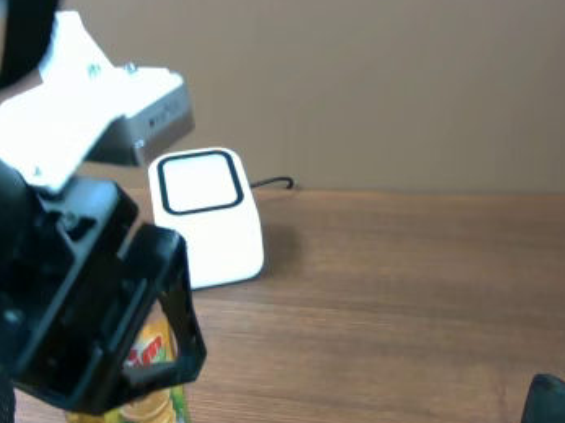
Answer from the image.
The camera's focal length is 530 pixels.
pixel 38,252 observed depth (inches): 6.2
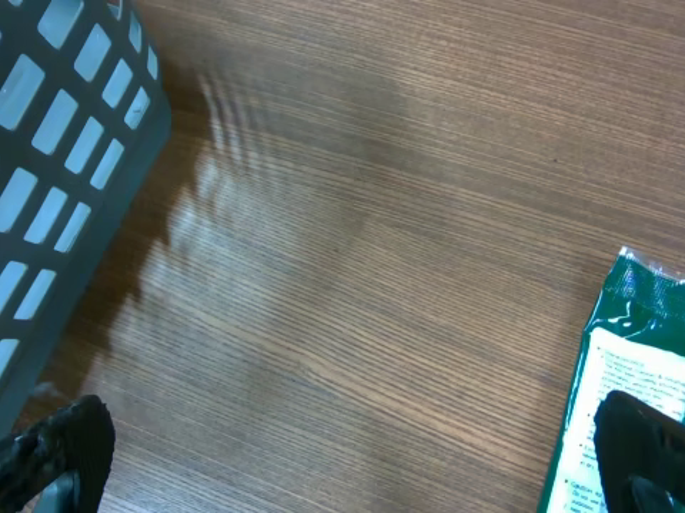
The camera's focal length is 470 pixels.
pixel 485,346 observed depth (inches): 9.9
